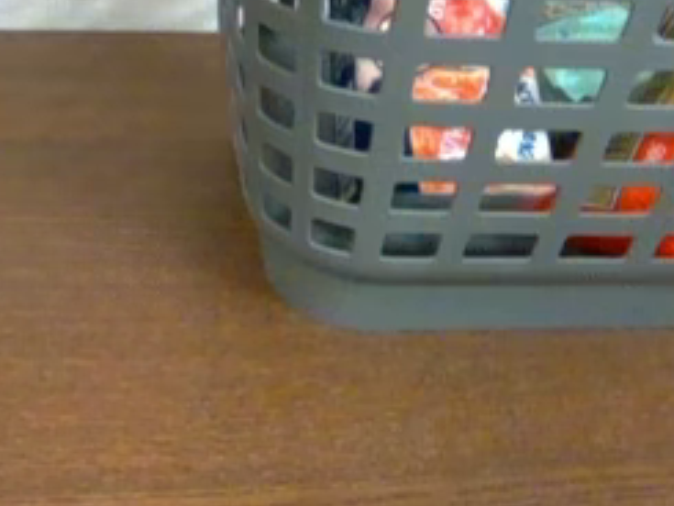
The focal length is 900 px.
Please report the distance between the lens and the container at (623, 83).
A: 21.1 in B: 3.7 in C: 11.9 in D: 6.7 in
Answer: C
Please report the distance between the lens and point (482, 174).
A: 26.4 in B: 12.4 in C: 55.8 in D: 118.2 in
Answer: B
Please report the distance between the lens and point (617, 196).
A: 13.5 in B: 7.4 in
Answer: A
Please report the distance between the lens and point (325, 136).
A: 24.9 in B: 12.2 in C: 50.6 in D: 6.0 in
Answer: B
Please report the distance between the lens and point (64, 306).
A: 14.3 in B: 29.8 in
Answer: A
Please report the distance between the lens and point (147, 235).
A: 7.4 in B: 16.1 in
Answer: B
is point (12, 347) more distant from the lens than point (83, 48)
A: No B: Yes
Answer: A
I need the actual distance from point (482, 174) to point (325, 136), not the on-screen one.
A: 12.0 in B: 2.1 in C: 6.7 in D: 3.8 in
Answer: B
